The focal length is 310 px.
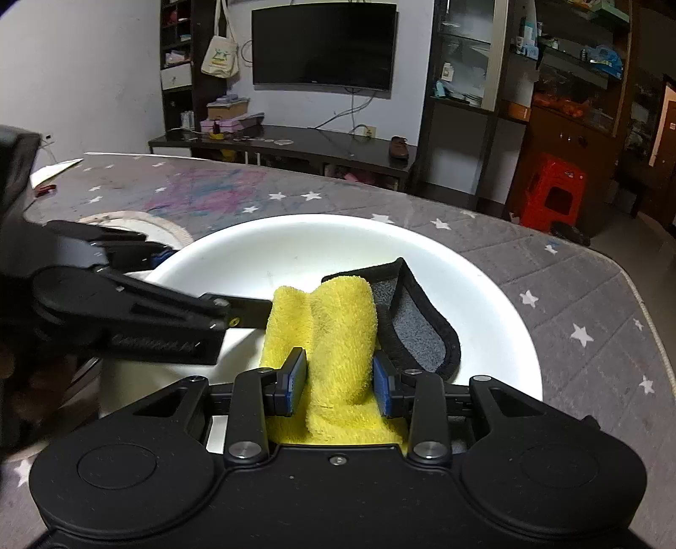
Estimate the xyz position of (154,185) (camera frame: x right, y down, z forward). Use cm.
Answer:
(-26.6, -13.8, 39.0)

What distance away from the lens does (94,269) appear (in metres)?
0.116

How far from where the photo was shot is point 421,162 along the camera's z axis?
6.158ft

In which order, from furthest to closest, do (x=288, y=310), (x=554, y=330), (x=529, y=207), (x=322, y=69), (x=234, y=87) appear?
(x=234, y=87)
(x=322, y=69)
(x=529, y=207)
(x=554, y=330)
(x=288, y=310)

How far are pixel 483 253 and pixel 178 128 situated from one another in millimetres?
2758

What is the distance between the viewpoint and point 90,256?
124 mm

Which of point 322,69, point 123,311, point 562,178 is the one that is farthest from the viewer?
point 322,69

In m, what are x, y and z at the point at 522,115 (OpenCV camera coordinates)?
(1.126, -1.002, 1.478)

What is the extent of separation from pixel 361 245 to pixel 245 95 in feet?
8.352

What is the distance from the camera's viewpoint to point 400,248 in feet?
0.743

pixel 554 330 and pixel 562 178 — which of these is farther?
pixel 562 178

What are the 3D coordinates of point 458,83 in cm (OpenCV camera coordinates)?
(67.6, -109.6, 141.1)

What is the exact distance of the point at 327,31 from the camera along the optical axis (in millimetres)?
1666

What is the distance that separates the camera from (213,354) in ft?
0.415

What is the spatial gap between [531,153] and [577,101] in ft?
2.161

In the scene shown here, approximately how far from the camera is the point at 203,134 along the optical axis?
6.743ft

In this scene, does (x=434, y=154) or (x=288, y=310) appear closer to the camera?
(x=288, y=310)

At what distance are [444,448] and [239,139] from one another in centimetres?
224.1

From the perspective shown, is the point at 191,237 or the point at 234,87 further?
the point at 234,87

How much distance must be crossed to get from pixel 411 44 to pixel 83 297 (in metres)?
2.240

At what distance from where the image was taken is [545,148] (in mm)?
1631

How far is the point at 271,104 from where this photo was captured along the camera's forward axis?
85.71 inches

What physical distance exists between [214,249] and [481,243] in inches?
10.15
